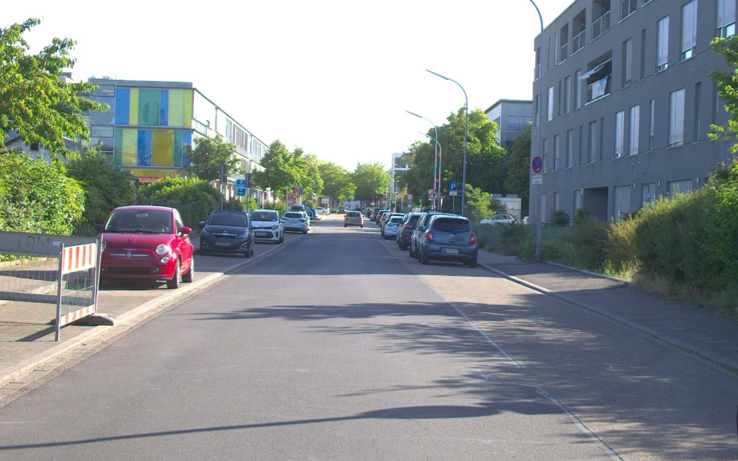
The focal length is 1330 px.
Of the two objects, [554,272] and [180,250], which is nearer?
[180,250]

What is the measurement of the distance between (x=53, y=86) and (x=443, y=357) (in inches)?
633

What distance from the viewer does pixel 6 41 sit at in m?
28.8

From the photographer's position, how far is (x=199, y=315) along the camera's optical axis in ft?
61.1

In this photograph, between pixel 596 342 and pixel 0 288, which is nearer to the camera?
pixel 596 342

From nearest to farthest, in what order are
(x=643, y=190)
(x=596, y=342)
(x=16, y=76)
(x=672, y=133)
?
1. (x=596, y=342)
2. (x=16, y=76)
3. (x=672, y=133)
4. (x=643, y=190)

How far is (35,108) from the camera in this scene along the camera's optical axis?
2788 cm

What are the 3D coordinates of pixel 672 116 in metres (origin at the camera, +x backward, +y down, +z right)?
(-61.11, -5.19, 13.90)

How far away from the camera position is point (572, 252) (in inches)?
1648

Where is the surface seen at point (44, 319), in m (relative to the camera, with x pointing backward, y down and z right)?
(-17.02, 1.13, -4.15)

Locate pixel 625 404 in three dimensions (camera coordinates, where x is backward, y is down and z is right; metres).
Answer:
(-11.05, 1.44, 2.12)

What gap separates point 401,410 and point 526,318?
10.1 m

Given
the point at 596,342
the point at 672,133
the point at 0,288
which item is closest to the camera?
the point at 596,342

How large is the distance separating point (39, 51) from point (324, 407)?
21765 millimetres

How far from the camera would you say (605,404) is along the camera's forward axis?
11130 millimetres

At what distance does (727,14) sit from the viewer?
52263 mm

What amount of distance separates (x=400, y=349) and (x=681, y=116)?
4734cm

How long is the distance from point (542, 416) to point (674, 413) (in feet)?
4.19

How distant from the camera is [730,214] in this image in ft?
72.2

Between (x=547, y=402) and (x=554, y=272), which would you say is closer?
(x=547, y=402)

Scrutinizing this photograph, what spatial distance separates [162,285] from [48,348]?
11.3 meters

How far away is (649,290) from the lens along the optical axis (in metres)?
26.9

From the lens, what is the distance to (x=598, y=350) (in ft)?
51.2
